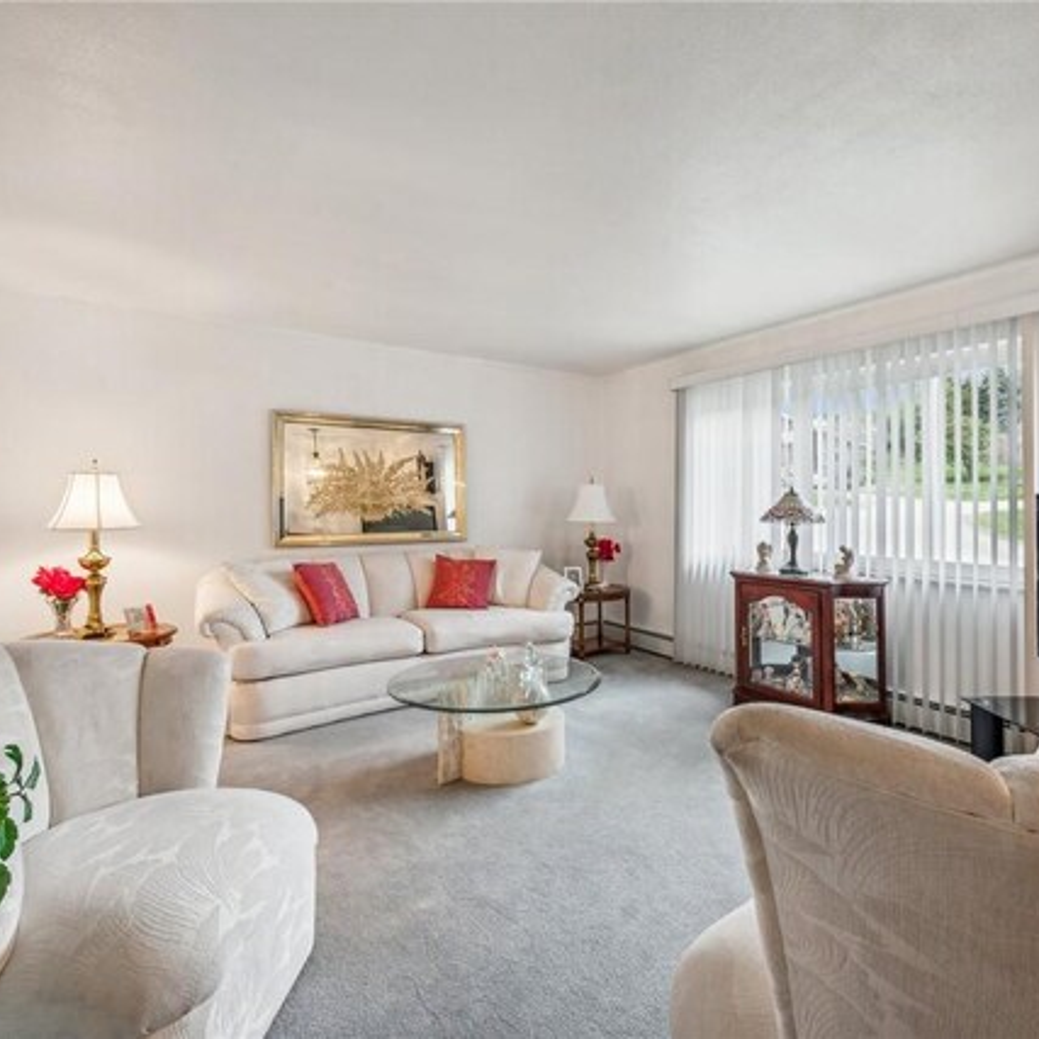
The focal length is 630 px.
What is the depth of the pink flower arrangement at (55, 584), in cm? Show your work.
Opposite edges: (35, 570), (83, 591)
Physical span ≈ 26.5 cm
Apparent span = √((83 - 35)² + (591 - 570)²) = 52 px
Distance = focal length · physical span / apparent span = 630 · 26.5 / 52 = 321.1 cm
